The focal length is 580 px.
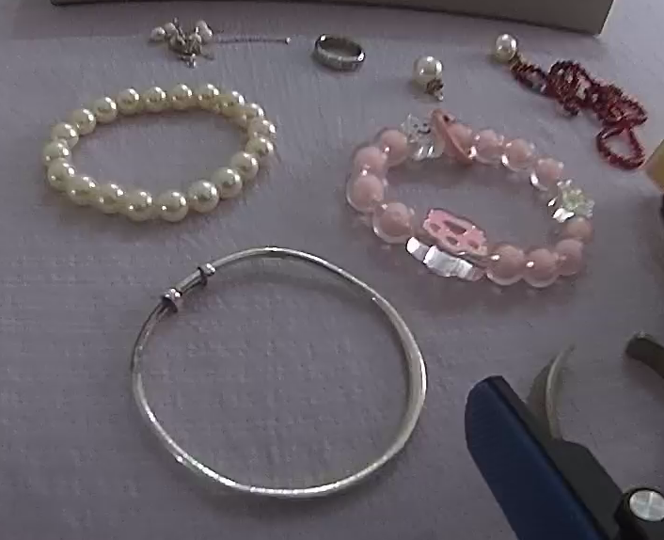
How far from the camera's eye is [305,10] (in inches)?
10.30

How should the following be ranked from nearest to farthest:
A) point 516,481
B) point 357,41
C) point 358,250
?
point 516,481 → point 358,250 → point 357,41

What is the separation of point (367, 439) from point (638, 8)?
43.7 cm

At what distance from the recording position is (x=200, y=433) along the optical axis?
0.129 meters

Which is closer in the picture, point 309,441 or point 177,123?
point 309,441

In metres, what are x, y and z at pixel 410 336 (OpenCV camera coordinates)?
(0.022, 0.018, 0.156)

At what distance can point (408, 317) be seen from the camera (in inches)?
6.40

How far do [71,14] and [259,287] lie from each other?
171 mm

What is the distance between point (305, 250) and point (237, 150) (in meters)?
0.047

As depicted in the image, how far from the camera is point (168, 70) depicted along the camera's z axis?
0.696ft

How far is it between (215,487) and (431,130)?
142 millimetres

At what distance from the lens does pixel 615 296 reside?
0.185 metres

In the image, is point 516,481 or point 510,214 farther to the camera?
point 510,214

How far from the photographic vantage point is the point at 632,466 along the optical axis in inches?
5.76

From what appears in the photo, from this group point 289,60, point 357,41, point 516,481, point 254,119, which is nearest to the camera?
point 516,481

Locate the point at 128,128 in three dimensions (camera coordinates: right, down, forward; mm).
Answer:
(-70, -49, 187)

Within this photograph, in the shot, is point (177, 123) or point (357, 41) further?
point (357, 41)

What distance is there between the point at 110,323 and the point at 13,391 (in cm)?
3.1

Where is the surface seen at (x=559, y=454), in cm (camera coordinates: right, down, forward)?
(3.8, 3.0, 8.7)

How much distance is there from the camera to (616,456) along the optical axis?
0.147 meters

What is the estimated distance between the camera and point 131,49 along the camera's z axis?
21.6 cm

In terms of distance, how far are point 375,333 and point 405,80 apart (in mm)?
128

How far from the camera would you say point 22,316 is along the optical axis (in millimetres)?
135
